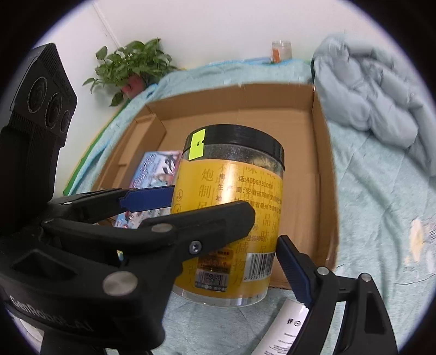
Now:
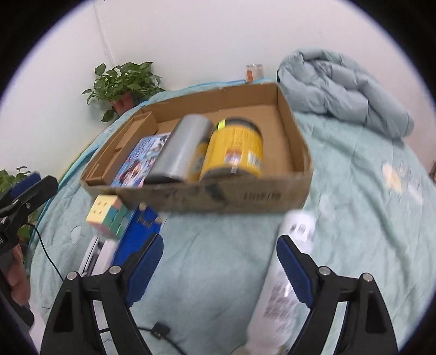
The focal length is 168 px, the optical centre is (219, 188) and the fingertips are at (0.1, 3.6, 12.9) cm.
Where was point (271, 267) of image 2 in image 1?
[265, 337]
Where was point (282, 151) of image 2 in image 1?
[310, 197]
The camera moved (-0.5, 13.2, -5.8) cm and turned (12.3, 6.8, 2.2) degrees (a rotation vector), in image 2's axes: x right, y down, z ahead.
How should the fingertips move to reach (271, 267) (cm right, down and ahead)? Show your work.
Same point in image 1: (265, 337)
Lens distortion: too large to triangulate
Estimated depth ≈ 15.3 cm
Right of the camera ≈ 5.3 cm
Down from the camera ≈ 8.1 cm
Offset = (right, down, depth) - fingertips = (5.3, 8.1, 15.3) - (0.1, 3.6, 12.9) = (5.2, 4.5, 2.4) cm
Would the fingertips close on that exact spot? no
